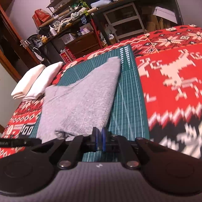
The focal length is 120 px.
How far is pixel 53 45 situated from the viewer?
2010mm

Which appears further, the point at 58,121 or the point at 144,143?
the point at 58,121

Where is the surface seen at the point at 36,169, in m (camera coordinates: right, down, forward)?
(-0.033, 0.035, 0.044)

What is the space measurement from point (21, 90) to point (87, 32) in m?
1.308

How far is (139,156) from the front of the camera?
7.0 cm

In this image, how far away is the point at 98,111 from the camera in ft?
0.651

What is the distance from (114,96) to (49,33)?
6.308 feet

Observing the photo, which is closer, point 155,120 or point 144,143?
point 144,143

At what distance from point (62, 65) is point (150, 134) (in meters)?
0.570

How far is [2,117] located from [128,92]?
5.570 feet

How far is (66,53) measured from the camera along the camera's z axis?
178.3 cm

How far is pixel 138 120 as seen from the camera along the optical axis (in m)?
0.168

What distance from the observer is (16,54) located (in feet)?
7.150

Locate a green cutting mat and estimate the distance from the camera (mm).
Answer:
(128, 93), 220 mm

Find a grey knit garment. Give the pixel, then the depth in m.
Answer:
[80,101], 0.242 m

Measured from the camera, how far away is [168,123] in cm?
14.0

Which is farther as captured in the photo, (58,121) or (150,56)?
(150,56)

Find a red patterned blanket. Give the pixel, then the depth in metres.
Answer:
(181, 77), 0.180 metres

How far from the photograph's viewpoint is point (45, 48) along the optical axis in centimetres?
199.0

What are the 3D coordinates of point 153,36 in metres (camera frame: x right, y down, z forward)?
(0.208, -0.255, 0.369)
